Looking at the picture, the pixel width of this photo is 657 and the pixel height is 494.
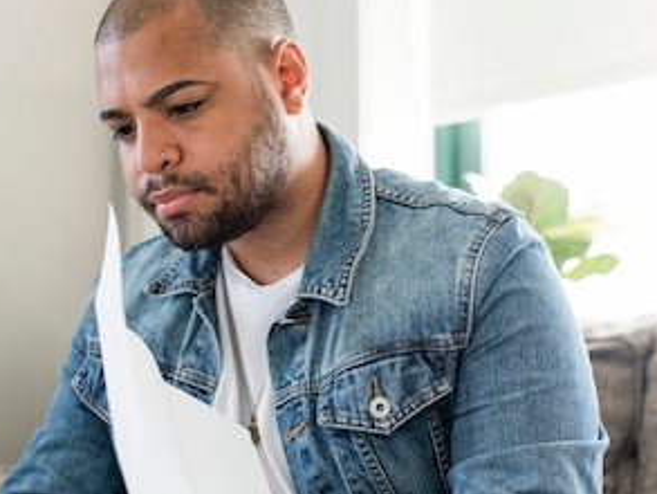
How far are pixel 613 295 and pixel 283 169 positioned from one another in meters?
1.34

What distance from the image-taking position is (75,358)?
51.4 inches

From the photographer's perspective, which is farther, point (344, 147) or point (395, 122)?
point (395, 122)

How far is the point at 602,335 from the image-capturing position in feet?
6.20

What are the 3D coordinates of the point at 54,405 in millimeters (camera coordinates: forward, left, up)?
(1298, 281, -163)

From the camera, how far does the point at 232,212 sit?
123 centimetres

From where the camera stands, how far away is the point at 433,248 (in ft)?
3.75

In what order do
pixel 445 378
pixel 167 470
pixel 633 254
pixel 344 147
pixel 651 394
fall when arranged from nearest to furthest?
pixel 167 470, pixel 445 378, pixel 344 147, pixel 651 394, pixel 633 254

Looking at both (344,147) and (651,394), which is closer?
(344,147)

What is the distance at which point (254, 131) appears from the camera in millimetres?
1251

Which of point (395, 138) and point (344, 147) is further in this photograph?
point (395, 138)

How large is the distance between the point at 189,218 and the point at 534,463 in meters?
0.43

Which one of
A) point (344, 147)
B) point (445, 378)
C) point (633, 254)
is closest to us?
point (445, 378)

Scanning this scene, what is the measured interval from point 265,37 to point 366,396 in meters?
0.41

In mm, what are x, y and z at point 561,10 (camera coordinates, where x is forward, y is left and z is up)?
(2484, -436, 445)

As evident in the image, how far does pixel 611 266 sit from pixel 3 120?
1273 mm

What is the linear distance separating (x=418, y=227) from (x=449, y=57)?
5.00ft

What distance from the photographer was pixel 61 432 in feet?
4.14

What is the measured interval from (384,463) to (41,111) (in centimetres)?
184

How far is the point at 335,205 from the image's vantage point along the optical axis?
124 cm

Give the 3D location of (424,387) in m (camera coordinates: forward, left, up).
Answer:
(1.08, -0.08, -0.12)

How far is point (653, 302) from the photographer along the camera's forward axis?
2.41 meters

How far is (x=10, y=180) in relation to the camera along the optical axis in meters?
2.67
